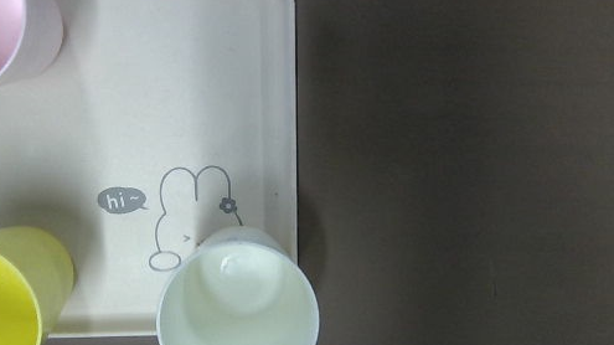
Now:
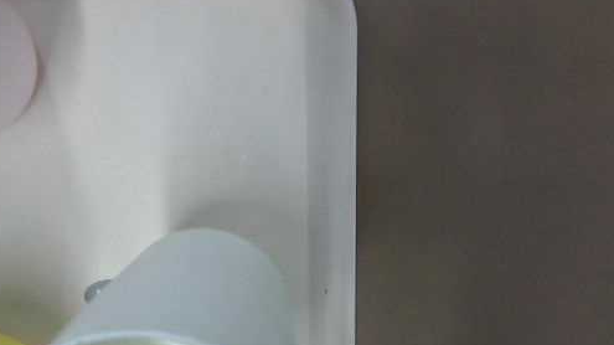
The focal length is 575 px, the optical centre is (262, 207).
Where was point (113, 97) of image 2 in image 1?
[119, 53]
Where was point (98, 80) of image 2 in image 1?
[108, 40]
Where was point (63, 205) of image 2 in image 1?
[82, 133]
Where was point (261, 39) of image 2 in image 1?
[226, 12]
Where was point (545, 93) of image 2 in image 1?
[427, 55]
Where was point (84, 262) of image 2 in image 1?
[97, 174]
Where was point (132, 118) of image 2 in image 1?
[132, 69]
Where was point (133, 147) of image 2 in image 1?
[133, 90]
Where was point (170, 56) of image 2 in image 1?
[161, 24]
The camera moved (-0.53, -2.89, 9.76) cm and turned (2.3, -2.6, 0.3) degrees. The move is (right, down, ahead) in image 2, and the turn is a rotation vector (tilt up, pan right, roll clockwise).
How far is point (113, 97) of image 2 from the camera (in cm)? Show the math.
In image 1: (119, 53)
Lens distortion: small
With the camera's turn undone = (119, 53) rotated by (-2.3, 2.6, -0.3) degrees = (147, 80)
Disparity in x = 147 − 113 = 34 px
Pixels from centre = 147 − 262 = -115 px
Depth = (focal length × move right − pixels from centre × move ahead) ÷ disparity = (575 × (-0.53) − (-115) × 9.76) ÷ 34 = (-304.75 − (-1122.4)) ÷ 34 = 817.65 ÷ 34 = 24.0 cm
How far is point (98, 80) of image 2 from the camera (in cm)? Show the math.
In image 1: (108, 40)
Lens distortion: small
With the camera's turn undone = (108, 40) rotated by (-2.3, 2.6, -0.3) degrees = (136, 67)
Disparity in x = 136 − 98 = 38 px
Pixels from centre = 136 − 262 = -126 px
Depth = (focal length × move right − pixels from centre × move ahead) ÷ disparity = (575 × (-0.53) − (-126) × 9.76) ÷ 38 = (-304.75 − (-1229.76)) ÷ 38 = 925.01 ÷ 38 = 24.3 cm
